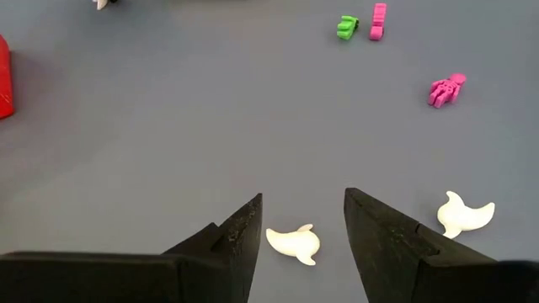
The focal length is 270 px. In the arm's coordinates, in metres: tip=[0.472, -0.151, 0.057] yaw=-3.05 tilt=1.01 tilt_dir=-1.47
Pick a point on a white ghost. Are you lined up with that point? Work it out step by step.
White ghost: at (294, 244)
Going straight down, the gripper lands at: (292, 244)
Gap right in the picture ≈ 0.001 m
Gap up in the picture ≈ 0.000 m
Picture right, in the arm's axes = (cos(yaw), sin(yaw)) = (cos(-3.05), sin(-3.05)) = (-0.996, -0.091)
Picture up, in the arm's axes = (-sin(yaw), cos(yaw)) = (0.091, -0.996)
Move = gap right * picture right + gap up * picture up = 0.001 * (-0.996, -0.091) + 0.000 * (0.091, -0.996) = (-0.001, 0.000) m
Goal = tip + move = (0.472, -0.151) + (-0.001, 0.000) = (0.471, -0.151) m
Distance to move = sqrt((-0.001)^2 + 0.000^2) = 0.001 m
Lined up (within 0.02 m)? 0.001 < 0.02, so yes
